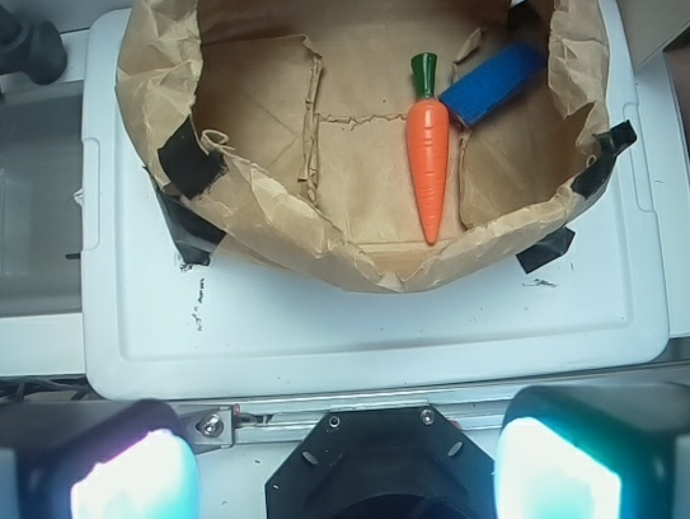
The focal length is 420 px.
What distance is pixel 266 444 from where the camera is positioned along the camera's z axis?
0.28 meters

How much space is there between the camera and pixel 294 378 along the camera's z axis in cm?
28.2

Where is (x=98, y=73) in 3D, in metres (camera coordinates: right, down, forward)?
(-0.186, -0.141, 0.304)

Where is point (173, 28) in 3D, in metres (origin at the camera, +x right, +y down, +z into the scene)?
(-0.084, -0.113, 0.200)

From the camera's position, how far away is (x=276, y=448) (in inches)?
10.98

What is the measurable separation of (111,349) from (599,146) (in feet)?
1.02

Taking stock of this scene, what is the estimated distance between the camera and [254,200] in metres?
0.17

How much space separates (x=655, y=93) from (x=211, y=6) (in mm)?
337

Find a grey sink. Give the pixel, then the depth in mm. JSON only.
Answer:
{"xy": [10, 223], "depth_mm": 360}

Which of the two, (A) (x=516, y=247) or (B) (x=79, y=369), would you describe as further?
(B) (x=79, y=369)

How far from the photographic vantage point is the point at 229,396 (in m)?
0.28

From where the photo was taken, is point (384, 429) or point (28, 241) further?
point (28, 241)

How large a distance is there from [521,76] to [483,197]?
8.3cm

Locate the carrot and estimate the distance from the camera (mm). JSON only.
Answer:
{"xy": [428, 164], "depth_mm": 286}

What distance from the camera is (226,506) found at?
0.27 meters

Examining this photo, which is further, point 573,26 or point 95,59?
point 95,59

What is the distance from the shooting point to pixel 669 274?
300mm

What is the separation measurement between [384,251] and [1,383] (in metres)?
0.30

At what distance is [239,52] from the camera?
30.6cm
